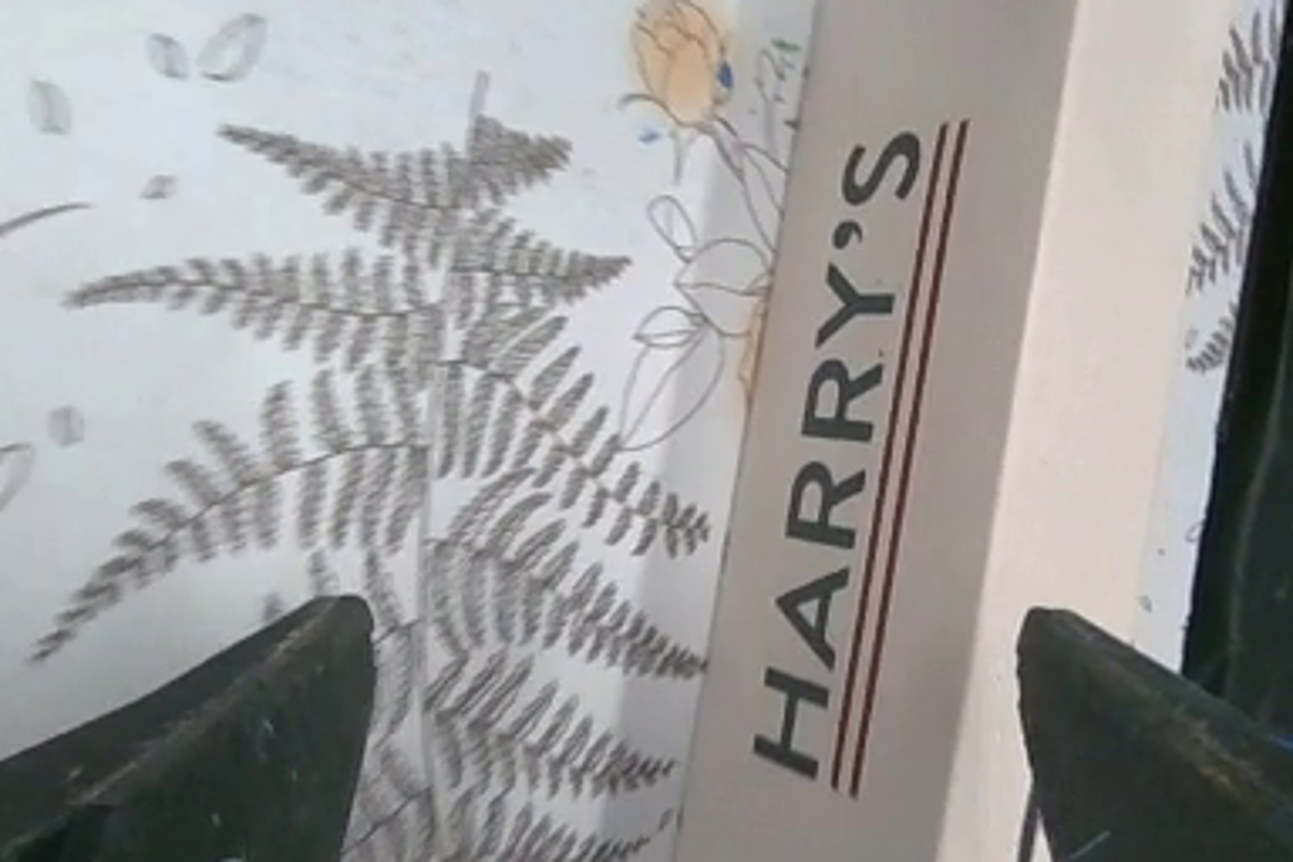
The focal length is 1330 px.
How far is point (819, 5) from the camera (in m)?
0.22
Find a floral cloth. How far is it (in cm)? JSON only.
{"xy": [227, 85], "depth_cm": 16.5}
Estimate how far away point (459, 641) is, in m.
0.19
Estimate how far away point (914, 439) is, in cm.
18.4
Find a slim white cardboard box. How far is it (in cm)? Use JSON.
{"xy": [1005, 146], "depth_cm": 17.8}
